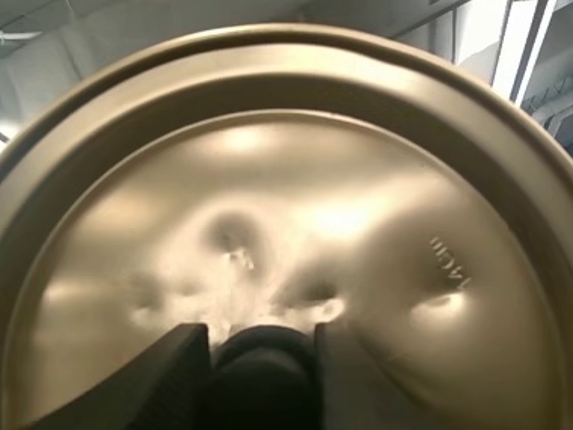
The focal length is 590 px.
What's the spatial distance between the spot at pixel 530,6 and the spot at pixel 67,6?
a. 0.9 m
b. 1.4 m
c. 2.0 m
a
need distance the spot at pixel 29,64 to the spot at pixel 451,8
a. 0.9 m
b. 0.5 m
a
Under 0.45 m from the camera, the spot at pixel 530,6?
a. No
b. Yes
a
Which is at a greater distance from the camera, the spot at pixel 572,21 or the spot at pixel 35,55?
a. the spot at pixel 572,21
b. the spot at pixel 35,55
a
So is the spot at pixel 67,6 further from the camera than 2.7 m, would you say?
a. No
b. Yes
a
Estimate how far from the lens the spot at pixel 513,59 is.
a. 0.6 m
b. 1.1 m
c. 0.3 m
b
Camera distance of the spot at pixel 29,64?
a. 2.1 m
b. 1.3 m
b
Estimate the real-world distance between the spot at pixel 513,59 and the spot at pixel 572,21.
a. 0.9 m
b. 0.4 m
b
